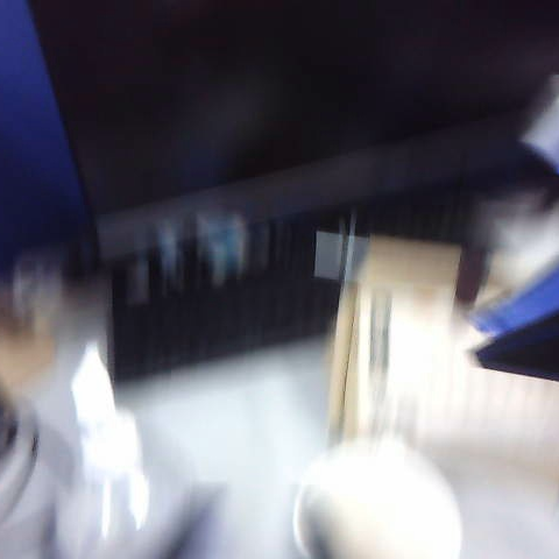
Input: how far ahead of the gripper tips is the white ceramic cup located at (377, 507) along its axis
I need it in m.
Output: 0.210 metres
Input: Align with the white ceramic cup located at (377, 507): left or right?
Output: right
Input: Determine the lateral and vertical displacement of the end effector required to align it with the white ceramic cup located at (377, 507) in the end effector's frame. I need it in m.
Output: right 0.058 metres; down 0.273 metres
